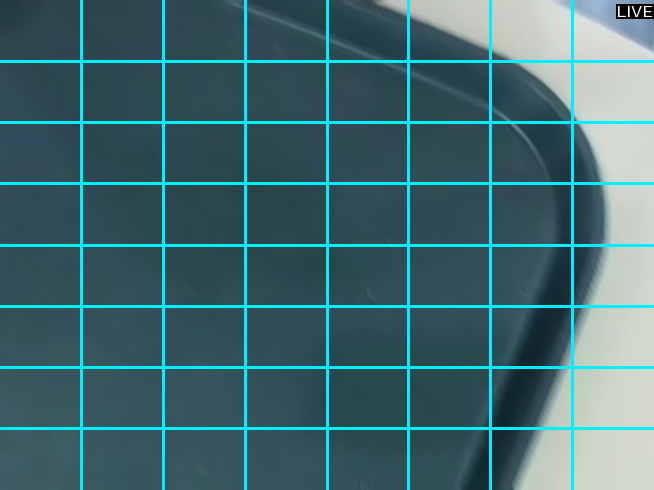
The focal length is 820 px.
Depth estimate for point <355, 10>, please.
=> 279 mm
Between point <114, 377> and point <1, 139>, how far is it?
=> 96 mm
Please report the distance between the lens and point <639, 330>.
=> 274 mm
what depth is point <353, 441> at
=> 263 mm
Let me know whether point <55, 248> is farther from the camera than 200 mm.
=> Yes
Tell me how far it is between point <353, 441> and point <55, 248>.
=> 121 mm
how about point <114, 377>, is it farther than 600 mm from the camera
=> No
